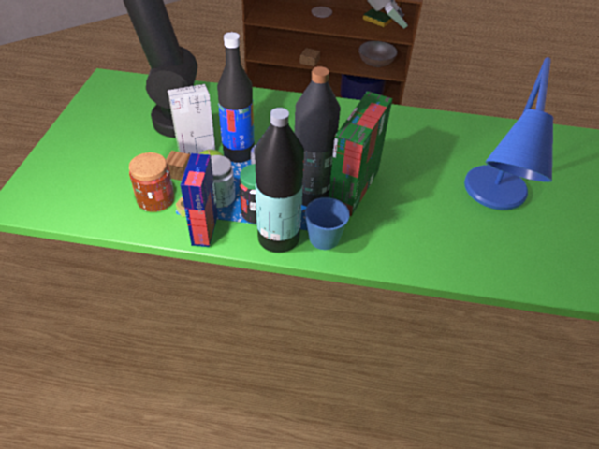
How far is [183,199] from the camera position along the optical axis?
0.978 metres

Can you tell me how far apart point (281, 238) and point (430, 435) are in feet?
3.475

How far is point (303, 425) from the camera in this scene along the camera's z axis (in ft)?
5.689

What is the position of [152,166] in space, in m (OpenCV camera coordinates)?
(-0.302, -0.120, 1.081)

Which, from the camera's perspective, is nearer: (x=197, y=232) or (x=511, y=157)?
(x=511, y=157)

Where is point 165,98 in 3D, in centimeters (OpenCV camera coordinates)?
(-31.4, -29.4, 123.6)

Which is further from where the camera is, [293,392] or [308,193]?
[293,392]

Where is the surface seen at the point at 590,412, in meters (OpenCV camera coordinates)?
(0.989, 0.639, 1.798)

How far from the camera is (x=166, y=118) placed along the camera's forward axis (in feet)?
4.287

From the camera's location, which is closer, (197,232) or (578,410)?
(197,232)

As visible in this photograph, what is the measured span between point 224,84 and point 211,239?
0.328 m

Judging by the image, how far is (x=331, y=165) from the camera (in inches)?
43.14

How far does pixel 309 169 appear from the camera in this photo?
42.64 inches

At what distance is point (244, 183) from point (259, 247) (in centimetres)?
13.6

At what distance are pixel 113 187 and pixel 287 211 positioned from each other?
44.6cm

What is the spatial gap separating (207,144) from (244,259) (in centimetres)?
32.9

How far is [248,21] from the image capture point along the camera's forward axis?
2.170 meters

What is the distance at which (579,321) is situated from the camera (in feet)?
6.703

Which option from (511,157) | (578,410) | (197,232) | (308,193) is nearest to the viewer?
(511,157)

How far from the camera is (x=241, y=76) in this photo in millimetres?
1105

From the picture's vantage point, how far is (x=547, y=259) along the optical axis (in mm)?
1089

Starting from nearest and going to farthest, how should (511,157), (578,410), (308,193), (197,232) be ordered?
(511,157), (197,232), (308,193), (578,410)

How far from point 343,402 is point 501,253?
3.026 feet
